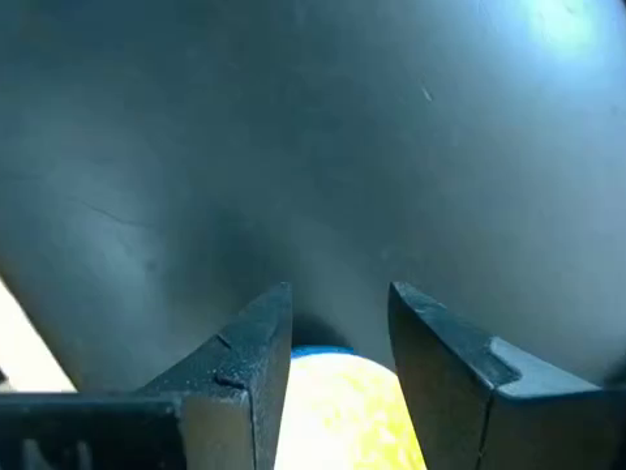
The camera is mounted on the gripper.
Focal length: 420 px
I'd like the distance from the camera to point (174, 337).
=> 25 cm
Need to know the nearer one: point (574, 195) or point (384, 391).
=> point (384, 391)
Point (175, 71) from point (574, 195), distance?
=> 28 cm
So how far away from us is point (326, 101) in this picture?
=> 27 cm
Please report the distance between the lens and point (22, 251).
=> 23 cm
dist point (22, 251) to point (174, 337)?
=> 10 cm
How far back from the lens is point (175, 71)?
=> 25 cm
